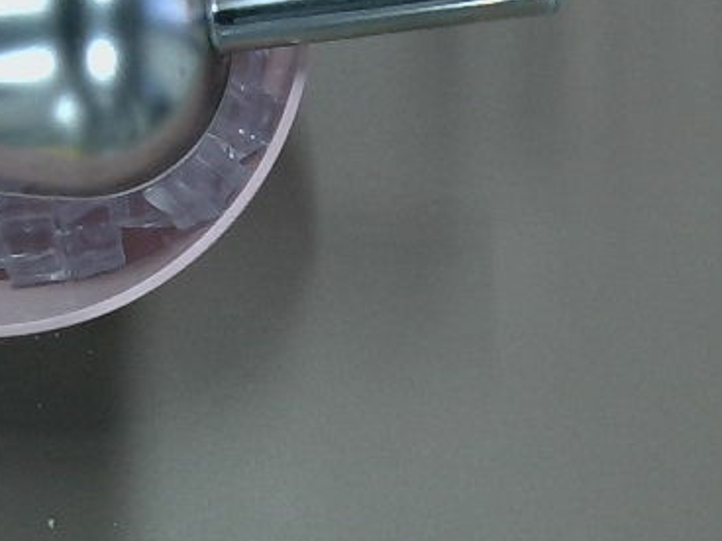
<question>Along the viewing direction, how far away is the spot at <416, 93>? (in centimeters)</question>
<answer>Looks like 36.6 cm.</answer>
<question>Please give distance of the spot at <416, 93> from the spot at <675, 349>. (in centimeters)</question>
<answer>Roughly 14.5 cm in a straight line.</answer>
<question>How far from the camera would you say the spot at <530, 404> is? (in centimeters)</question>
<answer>I'd estimate 36.9 cm.</answer>
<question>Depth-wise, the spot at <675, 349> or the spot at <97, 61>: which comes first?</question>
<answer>Closer: the spot at <97, 61></answer>
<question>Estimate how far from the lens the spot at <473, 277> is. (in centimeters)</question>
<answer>Looks like 36.7 cm.</answer>
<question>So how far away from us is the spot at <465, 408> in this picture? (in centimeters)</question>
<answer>36.7 cm, roughly.</answer>
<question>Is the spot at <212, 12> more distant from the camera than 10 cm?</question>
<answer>yep</answer>
